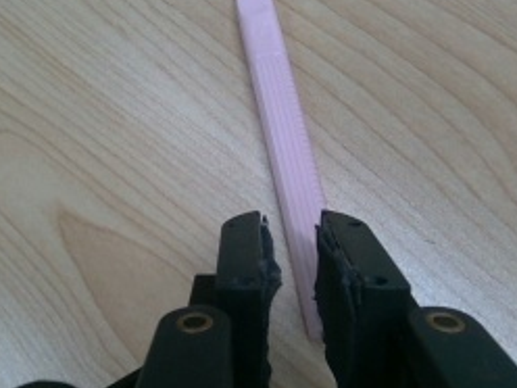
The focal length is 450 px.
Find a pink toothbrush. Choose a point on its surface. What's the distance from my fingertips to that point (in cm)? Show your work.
Where the fingertips would meet: pixel (287, 249), depth ≈ 11.2 cm
Pink toothbrush: pixel (292, 167), depth ≈ 13.2 cm
Forward = object depth - fingertip depth = 13.2 - 11.2 = 2.0 cm
Right of the fingertips ≈ 0.3 cm
Down from the fingertips ≈ -2.2 cm
Total distance = sqrt(forward^2 + right^2 + down^2) = sqrt(2.0^2 + 0.3^2 + (-2.2)^2) = 3.0 cm
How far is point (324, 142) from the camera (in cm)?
13.8
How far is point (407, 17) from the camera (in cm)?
14.8
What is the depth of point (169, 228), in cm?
13.4
